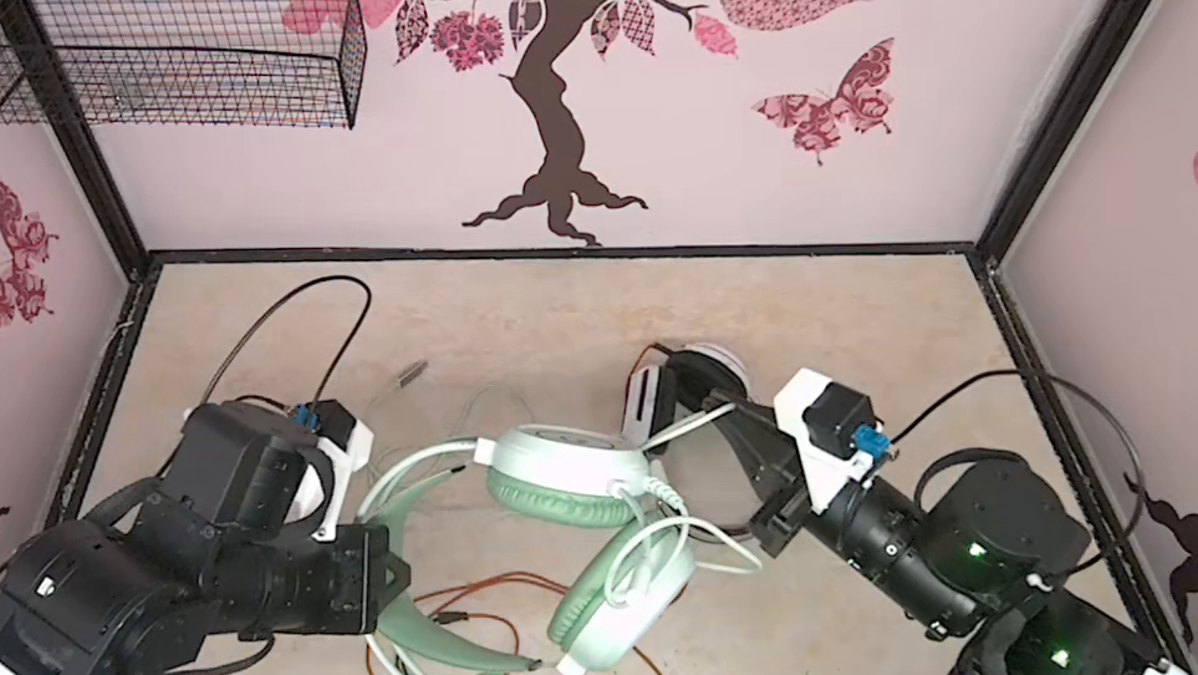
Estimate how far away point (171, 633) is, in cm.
42.5
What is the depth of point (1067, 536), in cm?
47.2
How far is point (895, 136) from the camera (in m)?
1.155
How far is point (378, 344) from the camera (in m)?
1.155
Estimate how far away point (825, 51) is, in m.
1.057
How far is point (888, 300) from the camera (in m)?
1.186
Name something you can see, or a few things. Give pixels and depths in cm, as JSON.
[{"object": "black wire basket", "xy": [172, 29], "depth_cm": 96.2}]
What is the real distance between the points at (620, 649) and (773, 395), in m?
0.622
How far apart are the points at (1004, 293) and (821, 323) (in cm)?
29.2
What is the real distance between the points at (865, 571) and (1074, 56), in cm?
81.1
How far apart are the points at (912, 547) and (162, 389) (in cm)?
87.4
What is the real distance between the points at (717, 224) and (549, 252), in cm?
23.6
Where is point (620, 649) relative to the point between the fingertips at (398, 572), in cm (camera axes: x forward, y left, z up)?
-13.0, -14.7, -1.1
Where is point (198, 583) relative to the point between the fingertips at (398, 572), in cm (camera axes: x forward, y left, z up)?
-20.3, 7.1, 4.7
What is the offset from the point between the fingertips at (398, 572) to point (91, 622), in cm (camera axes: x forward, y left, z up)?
-25.5, 10.0, 4.4
